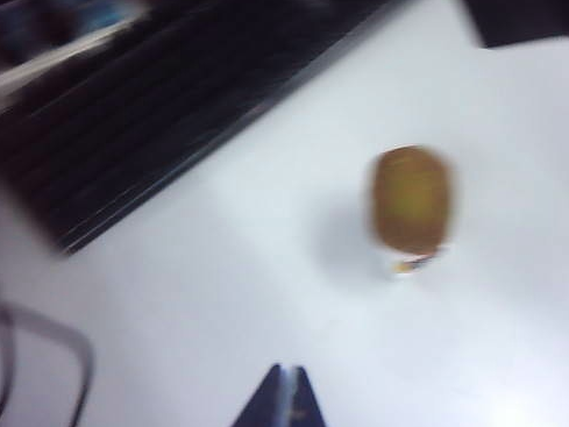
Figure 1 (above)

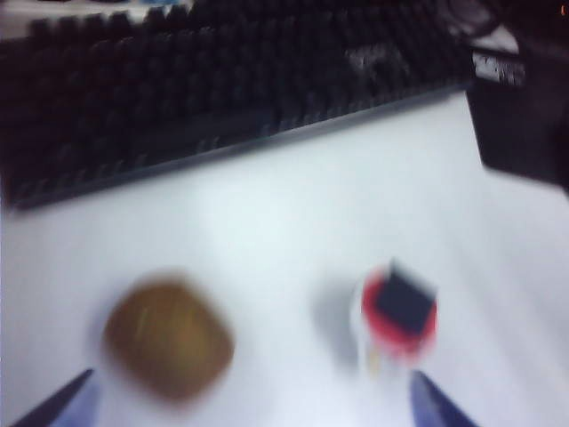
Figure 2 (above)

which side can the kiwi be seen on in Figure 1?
right

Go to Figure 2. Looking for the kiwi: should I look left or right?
left

